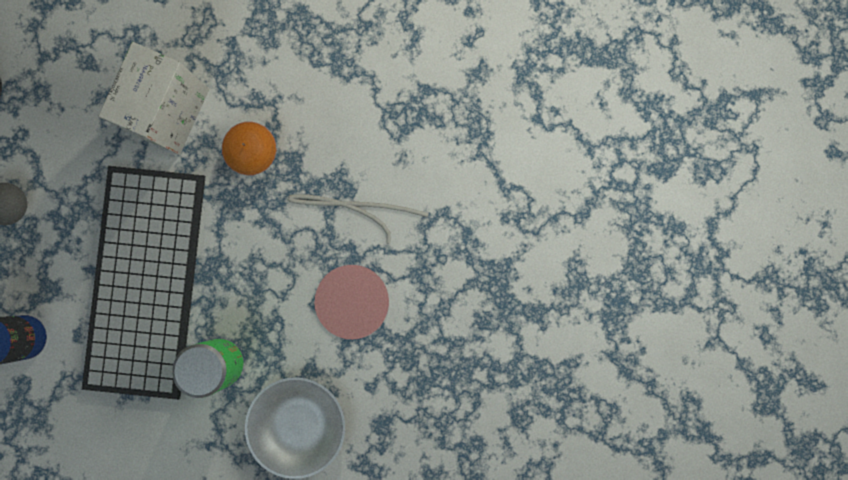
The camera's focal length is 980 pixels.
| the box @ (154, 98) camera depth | 117 cm |
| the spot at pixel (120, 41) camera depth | 133 cm |
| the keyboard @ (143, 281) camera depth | 130 cm |
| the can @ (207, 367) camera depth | 119 cm |
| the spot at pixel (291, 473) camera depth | 128 cm |
